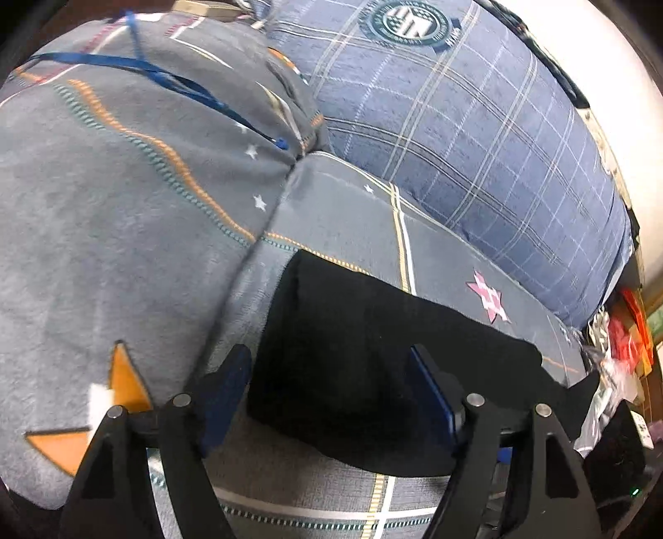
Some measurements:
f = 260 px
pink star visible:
True.
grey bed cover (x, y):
x=352, y=216
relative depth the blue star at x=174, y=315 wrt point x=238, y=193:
No blue star visible.
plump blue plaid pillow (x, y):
x=477, y=125
